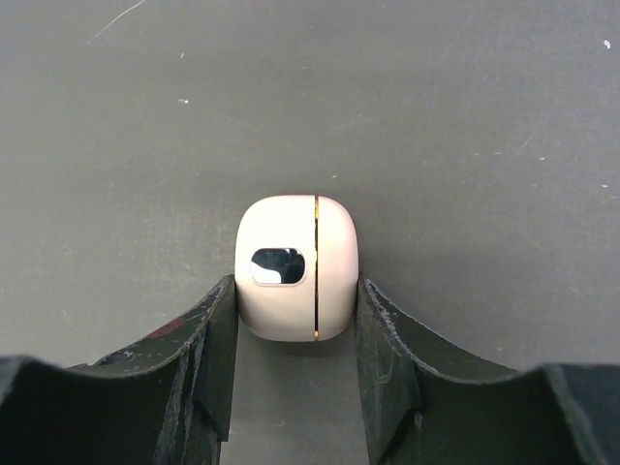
Identify the one closer to the camera: the point at (192, 430) or the point at (297, 255). Answer in a sentence. The point at (192, 430) is closest.
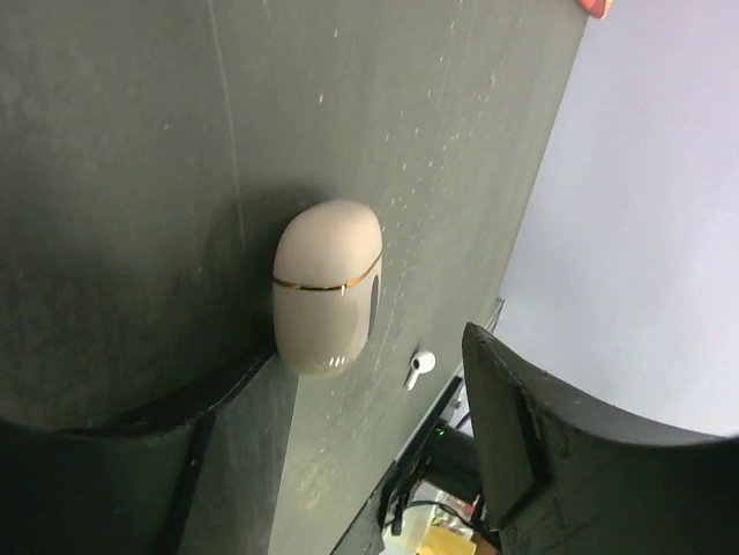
Identify the one closer to the camera: the point at (672, 44) or the point at (40, 245). Answer in a sentence. The point at (40, 245) is closest.
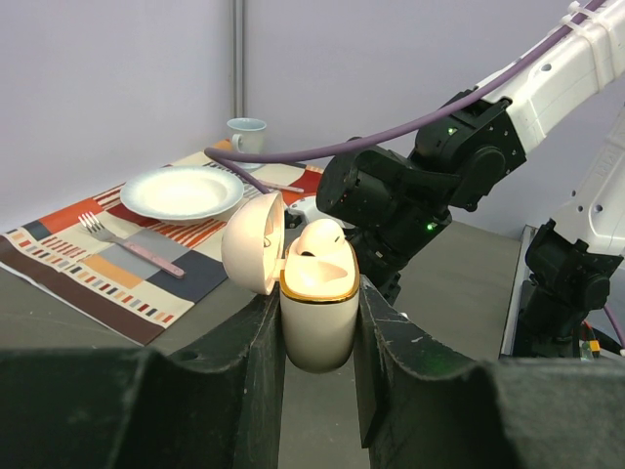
Identify the one closer to the camera: the point at (490, 228) or the point at (517, 286). Answer in a sentence. The point at (517, 286) is closest.
